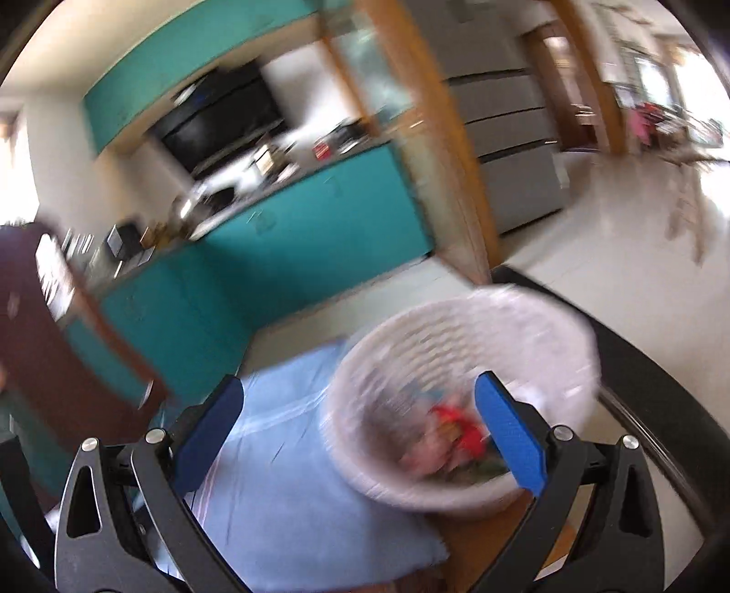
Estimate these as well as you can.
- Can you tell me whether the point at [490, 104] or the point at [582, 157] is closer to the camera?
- The point at [490, 104], it seems.
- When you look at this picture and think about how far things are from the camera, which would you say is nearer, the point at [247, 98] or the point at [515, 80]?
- Looks like the point at [515, 80].
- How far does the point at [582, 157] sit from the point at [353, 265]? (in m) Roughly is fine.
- 3.4m or so.
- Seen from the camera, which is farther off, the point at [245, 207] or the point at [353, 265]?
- The more distant is the point at [353, 265].
